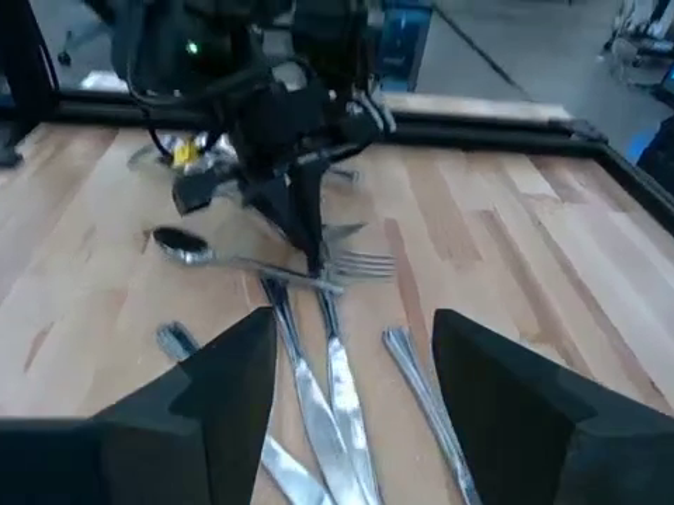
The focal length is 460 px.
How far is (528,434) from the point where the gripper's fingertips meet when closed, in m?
0.047

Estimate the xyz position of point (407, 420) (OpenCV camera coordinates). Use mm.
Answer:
(45, 107, 293)

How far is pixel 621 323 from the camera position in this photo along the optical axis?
384 millimetres

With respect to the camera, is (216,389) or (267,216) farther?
(267,216)

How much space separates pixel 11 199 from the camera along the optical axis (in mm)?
415

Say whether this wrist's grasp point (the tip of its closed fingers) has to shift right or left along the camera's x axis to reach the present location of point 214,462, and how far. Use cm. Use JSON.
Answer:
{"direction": "left", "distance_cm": 2.2}

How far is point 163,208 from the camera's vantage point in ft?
1.415

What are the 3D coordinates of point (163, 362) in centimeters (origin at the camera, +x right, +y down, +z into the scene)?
(-11.7, 7.4, 30.1)

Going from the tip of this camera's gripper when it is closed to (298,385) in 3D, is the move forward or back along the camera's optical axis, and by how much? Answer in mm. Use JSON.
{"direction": "forward", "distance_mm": 191}

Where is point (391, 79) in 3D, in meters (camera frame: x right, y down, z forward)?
(0.286, -0.931, 2.452)

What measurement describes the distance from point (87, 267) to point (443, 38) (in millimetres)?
3795

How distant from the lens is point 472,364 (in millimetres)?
86

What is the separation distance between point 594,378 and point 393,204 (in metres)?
0.239

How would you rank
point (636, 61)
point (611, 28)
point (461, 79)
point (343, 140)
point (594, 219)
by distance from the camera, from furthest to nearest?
point (611, 28)
point (636, 61)
point (461, 79)
point (594, 219)
point (343, 140)

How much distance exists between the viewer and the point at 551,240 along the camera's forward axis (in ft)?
1.525

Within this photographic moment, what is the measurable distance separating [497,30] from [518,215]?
4092mm

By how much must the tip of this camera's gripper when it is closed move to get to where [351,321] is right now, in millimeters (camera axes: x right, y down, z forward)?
(6, 35, 241)

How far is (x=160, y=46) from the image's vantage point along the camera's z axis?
302mm

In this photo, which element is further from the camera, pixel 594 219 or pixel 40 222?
pixel 594 219

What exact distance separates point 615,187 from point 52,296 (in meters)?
0.611

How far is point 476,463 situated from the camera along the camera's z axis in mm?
86

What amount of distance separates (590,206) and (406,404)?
361 mm

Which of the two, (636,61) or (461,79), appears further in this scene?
(636,61)

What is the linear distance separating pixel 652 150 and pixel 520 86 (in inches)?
52.49

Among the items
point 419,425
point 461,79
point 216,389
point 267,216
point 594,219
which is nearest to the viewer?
point 216,389

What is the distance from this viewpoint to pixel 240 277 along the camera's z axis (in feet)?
1.221

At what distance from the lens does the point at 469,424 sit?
0.089 m
